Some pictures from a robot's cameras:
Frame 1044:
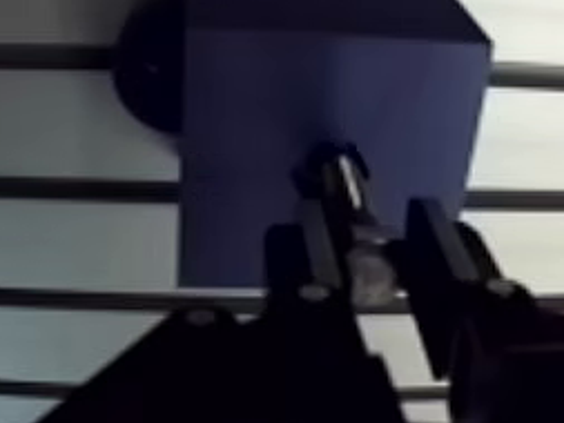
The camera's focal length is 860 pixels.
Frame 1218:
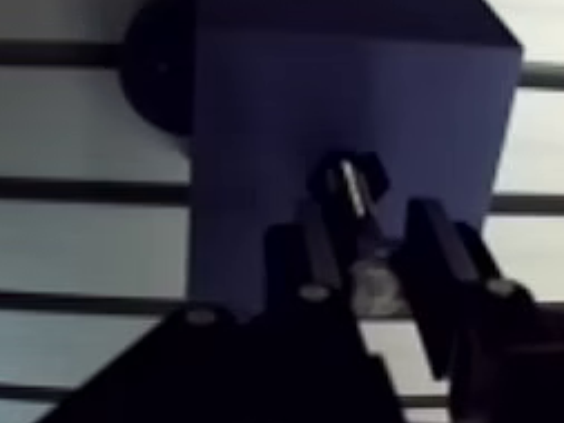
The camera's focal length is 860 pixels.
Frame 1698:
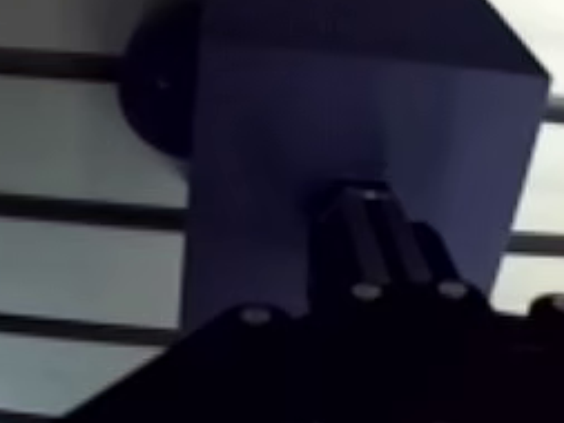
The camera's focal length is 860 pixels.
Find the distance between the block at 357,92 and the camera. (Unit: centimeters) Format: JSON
{"value_cm": 17}
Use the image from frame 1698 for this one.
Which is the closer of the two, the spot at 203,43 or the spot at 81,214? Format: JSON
{"value": "spot at 203,43"}
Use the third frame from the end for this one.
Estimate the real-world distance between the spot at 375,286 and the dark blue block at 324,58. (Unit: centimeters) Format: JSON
{"value_cm": 6}
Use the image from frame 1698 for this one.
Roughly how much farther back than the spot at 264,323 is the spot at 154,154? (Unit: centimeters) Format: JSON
{"value_cm": 13}
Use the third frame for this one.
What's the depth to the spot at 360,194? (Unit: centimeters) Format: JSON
{"value_cm": 18}
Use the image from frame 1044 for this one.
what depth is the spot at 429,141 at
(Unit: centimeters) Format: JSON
{"value_cm": 21}
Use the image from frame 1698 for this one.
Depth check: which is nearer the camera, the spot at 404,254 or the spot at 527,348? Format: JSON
{"value": "spot at 527,348"}
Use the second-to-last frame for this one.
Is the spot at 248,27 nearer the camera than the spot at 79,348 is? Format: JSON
{"value": true}
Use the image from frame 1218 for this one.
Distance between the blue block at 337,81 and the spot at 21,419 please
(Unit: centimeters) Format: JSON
{"value_cm": 23}
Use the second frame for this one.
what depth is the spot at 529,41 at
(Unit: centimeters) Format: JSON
{"value_cm": 26}
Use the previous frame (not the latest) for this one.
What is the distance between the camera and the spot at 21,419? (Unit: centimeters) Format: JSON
{"value_cm": 34}
